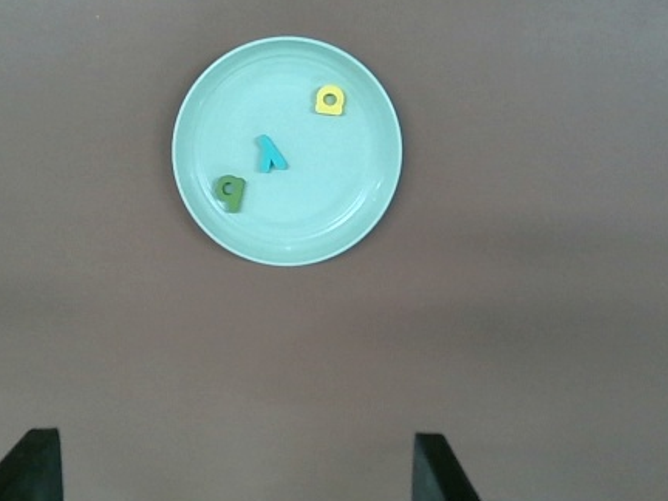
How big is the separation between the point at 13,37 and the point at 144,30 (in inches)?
4.57

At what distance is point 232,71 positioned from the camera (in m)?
0.502

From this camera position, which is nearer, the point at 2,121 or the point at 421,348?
the point at 2,121

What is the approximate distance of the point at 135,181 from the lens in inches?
21.08

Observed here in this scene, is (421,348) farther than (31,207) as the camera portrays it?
Yes

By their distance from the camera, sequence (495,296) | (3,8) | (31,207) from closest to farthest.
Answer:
(3,8) < (31,207) < (495,296)

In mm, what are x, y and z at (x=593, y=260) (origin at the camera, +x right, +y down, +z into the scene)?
(243, 9, 587)

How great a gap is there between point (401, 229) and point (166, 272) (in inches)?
8.89

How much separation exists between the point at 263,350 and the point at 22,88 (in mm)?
330

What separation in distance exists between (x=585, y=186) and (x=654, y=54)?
0.125 m

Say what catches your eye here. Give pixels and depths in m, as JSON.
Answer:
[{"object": "green plate", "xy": [310, 201], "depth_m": 0.548}, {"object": "dark green letter", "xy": [228, 189], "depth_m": 0.536}, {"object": "yellow round-bowled letter", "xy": [328, 98], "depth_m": 0.521}]

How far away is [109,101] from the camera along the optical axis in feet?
1.682

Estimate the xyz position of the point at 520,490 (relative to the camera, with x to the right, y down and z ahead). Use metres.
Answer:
(0.196, 0.254, 0.659)

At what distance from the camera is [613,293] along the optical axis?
23.53 inches

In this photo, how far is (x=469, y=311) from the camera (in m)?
0.593

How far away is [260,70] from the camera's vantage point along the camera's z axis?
0.508 m

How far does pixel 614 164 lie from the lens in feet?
1.842

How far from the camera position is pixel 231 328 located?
58.3 centimetres
